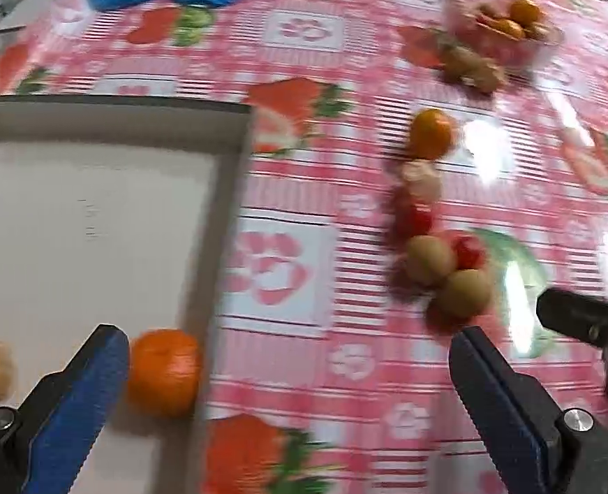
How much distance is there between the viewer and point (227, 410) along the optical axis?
0.188 meters

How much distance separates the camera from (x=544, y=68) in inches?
14.25

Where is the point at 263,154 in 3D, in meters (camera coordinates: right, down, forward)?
(-0.026, -0.060, 0.272)

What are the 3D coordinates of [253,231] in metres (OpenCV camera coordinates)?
(-0.028, -0.008, 0.241)

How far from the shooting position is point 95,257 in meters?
0.220

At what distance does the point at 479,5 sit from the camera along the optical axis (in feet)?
1.203

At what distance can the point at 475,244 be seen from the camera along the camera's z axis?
223 millimetres

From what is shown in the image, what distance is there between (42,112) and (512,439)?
313 mm

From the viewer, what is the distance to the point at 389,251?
0.239m

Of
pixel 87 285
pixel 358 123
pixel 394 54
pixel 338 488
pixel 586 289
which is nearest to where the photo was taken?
pixel 338 488

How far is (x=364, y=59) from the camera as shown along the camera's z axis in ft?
1.111

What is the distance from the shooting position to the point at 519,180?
27.6 centimetres

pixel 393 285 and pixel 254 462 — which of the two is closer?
pixel 254 462

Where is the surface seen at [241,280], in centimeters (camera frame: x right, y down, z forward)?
(-3.2, 1.8, 22.4)

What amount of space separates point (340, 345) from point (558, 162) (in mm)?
227

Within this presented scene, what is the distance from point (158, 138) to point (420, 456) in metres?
0.241

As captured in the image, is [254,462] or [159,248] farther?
[159,248]

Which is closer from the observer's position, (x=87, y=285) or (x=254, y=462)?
(x=254, y=462)

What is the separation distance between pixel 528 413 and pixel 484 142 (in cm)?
26.0

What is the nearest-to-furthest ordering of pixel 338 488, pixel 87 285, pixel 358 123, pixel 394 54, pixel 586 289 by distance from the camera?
pixel 338 488
pixel 87 285
pixel 586 289
pixel 358 123
pixel 394 54

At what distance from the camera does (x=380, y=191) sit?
0.262m

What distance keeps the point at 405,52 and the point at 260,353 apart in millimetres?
289

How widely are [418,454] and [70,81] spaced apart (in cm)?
36.8
